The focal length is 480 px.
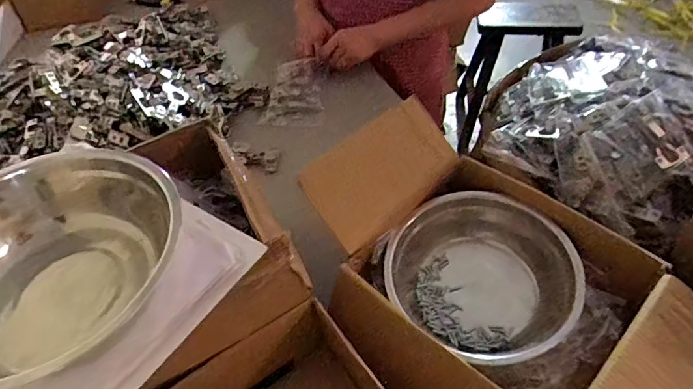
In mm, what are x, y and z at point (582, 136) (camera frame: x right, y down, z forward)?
(371, -91, 759)

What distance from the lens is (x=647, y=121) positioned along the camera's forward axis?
769mm

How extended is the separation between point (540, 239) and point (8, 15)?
138.6cm

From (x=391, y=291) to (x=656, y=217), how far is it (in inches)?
17.43

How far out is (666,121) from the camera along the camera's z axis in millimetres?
790

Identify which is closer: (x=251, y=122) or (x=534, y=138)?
(x=534, y=138)

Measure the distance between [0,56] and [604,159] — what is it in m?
1.390

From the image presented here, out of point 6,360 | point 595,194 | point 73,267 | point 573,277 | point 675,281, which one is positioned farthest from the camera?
point 595,194

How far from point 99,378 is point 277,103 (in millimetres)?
716

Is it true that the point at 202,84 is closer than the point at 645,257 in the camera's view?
No

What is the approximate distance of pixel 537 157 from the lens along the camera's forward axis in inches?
31.88

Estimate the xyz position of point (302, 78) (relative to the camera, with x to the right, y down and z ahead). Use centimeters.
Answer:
(-9.6, -25.4, 105.6)

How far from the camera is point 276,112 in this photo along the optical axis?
100.8 cm

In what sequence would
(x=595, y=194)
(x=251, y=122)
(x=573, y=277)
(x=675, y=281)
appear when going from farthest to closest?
(x=251, y=122) > (x=595, y=194) > (x=573, y=277) > (x=675, y=281)

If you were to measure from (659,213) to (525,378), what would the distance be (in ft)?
1.162

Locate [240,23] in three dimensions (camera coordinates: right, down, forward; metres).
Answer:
(-0.294, -0.476, 1.341)

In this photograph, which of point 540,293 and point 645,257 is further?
point 540,293

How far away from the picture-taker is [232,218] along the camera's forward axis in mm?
635

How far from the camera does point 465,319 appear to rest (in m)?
0.673

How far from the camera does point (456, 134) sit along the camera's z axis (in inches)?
91.69

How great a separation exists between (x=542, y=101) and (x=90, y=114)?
0.825 metres

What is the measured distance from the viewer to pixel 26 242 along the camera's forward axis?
463 mm

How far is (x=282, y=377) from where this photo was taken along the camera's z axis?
2.105 ft
